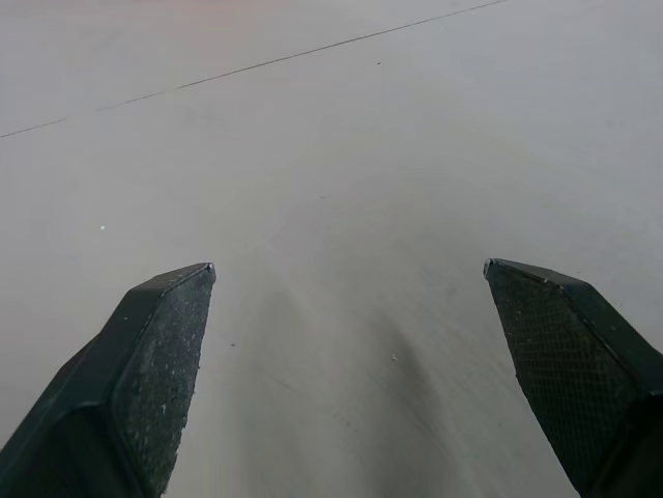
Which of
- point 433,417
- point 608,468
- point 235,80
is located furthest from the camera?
point 235,80

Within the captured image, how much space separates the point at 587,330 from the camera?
6.5 centimetres

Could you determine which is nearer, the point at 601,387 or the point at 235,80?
the point at 601,387

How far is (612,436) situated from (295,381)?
0.076m

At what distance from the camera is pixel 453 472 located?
100 millimetres

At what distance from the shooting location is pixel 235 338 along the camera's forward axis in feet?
0.400

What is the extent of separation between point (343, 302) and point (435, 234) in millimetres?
45

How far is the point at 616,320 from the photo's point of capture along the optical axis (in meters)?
0.066

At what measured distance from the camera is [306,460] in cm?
10.2

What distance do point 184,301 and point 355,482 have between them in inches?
2.42

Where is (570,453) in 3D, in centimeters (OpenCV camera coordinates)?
(4.2, 3.6, 7.0)

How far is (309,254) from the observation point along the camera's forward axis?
0.143 metres

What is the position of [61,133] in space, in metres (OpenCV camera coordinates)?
(-0.122, -0.052, 0.182)

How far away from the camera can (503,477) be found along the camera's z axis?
9.9 cm

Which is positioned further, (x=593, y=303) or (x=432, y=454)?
(x=432, y=454)

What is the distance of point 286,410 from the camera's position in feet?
0.359

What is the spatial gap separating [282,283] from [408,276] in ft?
0.139

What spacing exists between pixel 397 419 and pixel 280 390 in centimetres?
3.3

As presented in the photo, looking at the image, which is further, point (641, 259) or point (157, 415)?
point (641, 259)

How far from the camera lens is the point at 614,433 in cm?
6.0

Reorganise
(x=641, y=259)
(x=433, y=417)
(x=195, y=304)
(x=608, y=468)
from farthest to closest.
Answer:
(x=641, y=259) > (x=433, y=417) > (x=195, y=304) > (x=608, y=468)

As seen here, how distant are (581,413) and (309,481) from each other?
0.211ft

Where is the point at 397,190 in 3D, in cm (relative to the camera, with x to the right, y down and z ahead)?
(2.6, -2.3, 16.3)
